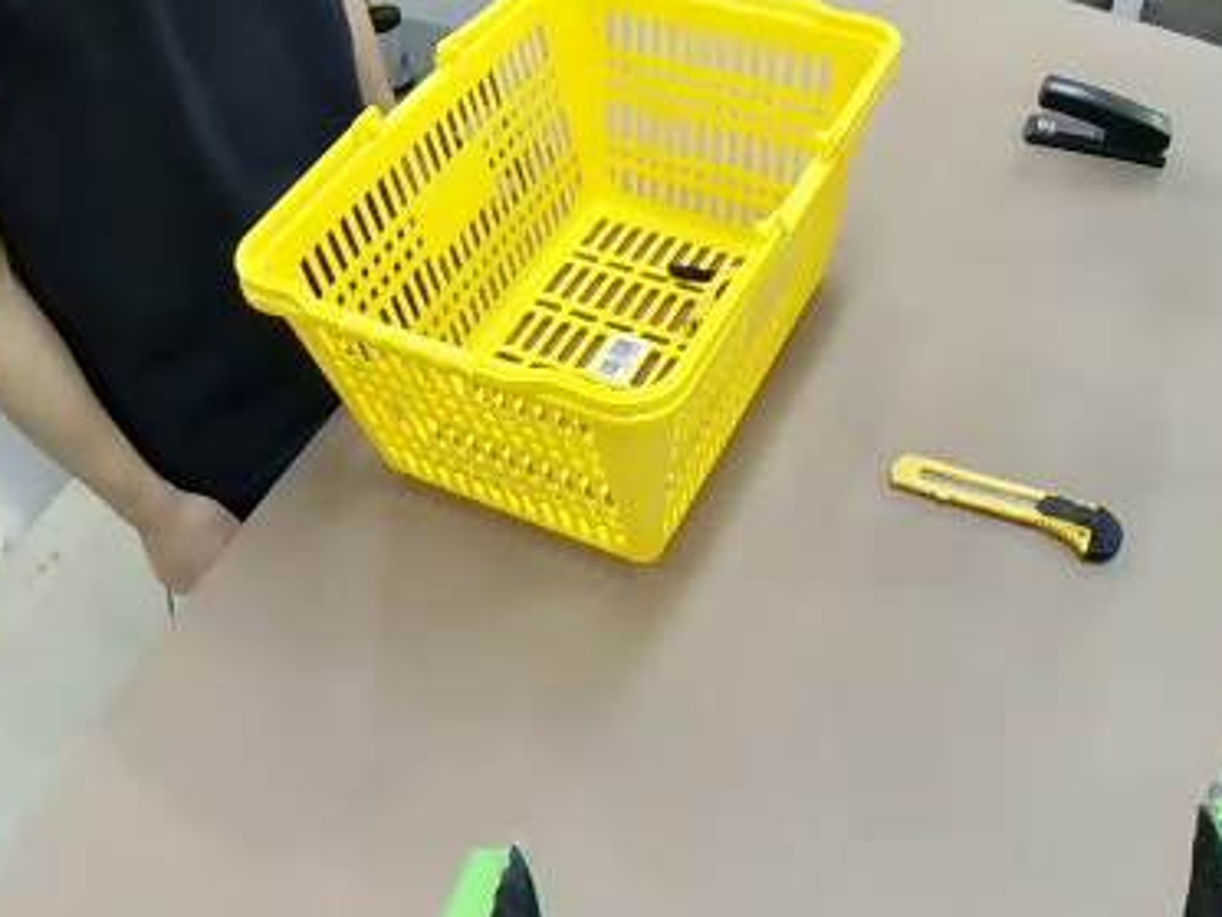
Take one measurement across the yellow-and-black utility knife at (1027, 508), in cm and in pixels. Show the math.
Physical span: about 14.2 cm
Opposite edges: (902, 460), (1119, 544)
Apparent span = sqrt((1119 - 902)^2 + (544 - 460)^2) = 233 px
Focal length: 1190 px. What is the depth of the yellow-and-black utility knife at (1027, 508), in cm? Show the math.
Depth = focal length * physical span / apparent span = 1190 * 14.2 / 233 = 72.5 cm
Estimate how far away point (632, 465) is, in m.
0.57
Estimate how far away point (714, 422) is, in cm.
65.5
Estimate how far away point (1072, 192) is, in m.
0.90
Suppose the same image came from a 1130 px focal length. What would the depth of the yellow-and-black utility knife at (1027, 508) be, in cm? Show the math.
Depth = focal length * physical span / apparent span = 1130 * 14.2 / 233 = 68.9 cm
